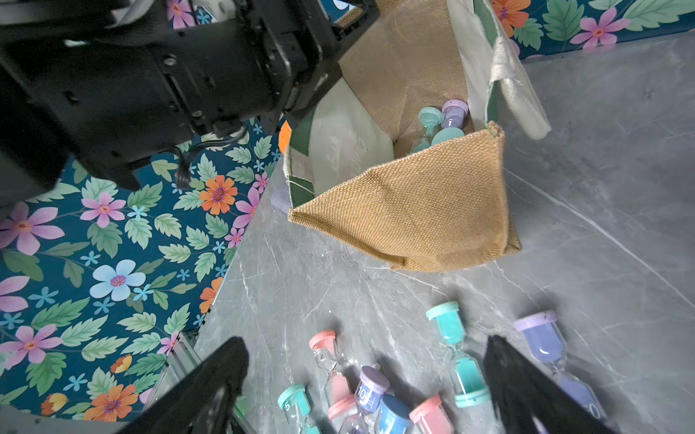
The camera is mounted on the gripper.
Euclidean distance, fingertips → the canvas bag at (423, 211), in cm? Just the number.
16.0
